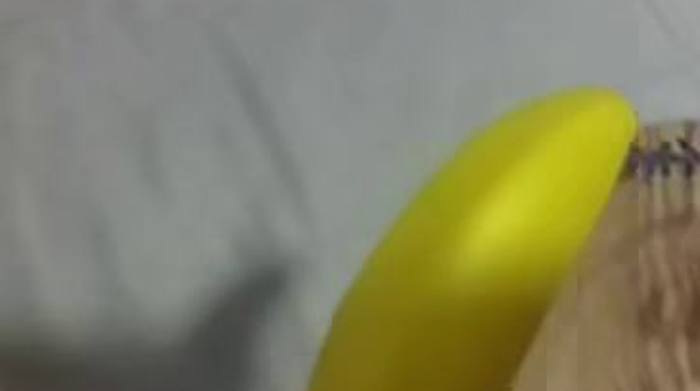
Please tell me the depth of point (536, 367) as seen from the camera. Approximately 14.7 in.
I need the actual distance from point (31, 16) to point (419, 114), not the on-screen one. Approximately 10.6 in.
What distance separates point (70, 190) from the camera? Approximately 16.8 in.
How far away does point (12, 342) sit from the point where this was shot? Approximately 16.3 in.
